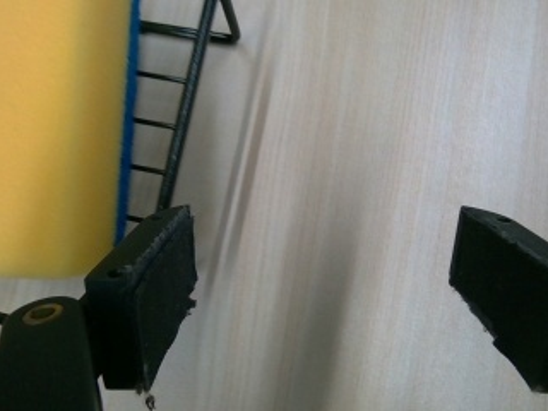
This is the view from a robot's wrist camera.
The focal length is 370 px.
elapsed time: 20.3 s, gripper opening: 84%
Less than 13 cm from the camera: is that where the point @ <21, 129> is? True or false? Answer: true
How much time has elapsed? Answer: 20.3 s
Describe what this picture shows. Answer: A gripper's two black fingers are open over a pale wood-grain surface, with a yellow block-like object with a blue edge and a black wire rack at the left.
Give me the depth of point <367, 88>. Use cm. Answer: 16.5 cm
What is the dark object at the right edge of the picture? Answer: It is one of the gripper's black fingers.
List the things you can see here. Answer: Black gripper fingers, yellow and blue object, black wire rack, wood-grain surface
